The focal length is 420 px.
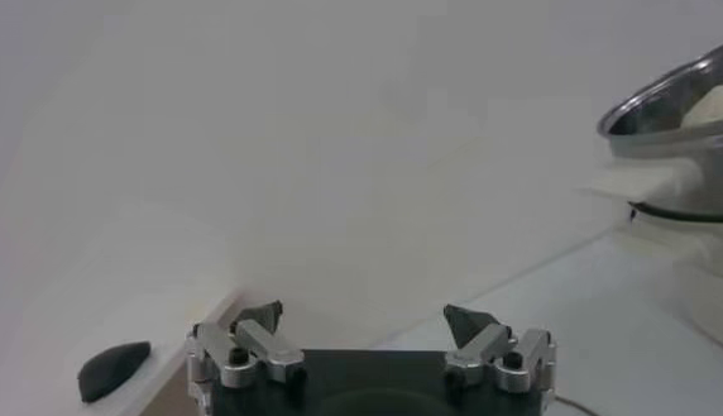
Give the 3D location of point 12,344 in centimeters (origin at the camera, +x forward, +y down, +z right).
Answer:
(71.2, 24.3, -62.3)

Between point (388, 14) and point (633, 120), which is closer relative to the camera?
point (633, 120)

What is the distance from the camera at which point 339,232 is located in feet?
2.18

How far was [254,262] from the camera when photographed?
679 mm

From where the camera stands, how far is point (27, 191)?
639 millimetres

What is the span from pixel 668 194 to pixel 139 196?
0.67 m

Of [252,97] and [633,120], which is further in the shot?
[252,97]

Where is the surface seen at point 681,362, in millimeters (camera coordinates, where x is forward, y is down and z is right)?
(392, 143, 298)

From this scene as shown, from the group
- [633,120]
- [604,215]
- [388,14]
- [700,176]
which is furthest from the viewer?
[604,215]

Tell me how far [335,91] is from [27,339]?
2.279 ft

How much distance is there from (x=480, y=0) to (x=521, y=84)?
130 mm

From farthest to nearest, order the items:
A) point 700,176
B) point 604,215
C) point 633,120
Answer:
point 604,215, point 633,120, point 700,176

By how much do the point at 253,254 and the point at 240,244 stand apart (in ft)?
0.09

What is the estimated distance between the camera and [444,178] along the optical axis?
641 millimetres

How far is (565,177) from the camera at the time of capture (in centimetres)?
63.8

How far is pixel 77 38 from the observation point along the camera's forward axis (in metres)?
0.58

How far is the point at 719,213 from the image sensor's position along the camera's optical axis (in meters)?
0.29

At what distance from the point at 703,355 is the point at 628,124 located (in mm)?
227

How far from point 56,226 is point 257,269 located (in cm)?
33.5

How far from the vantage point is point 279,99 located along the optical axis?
0.61 metres

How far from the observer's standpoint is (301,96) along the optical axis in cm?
61.2

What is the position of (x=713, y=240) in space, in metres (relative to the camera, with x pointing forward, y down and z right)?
(0.303, 0.024, 0.252)

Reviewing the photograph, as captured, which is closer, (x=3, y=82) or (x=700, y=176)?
(x=700, y=176)
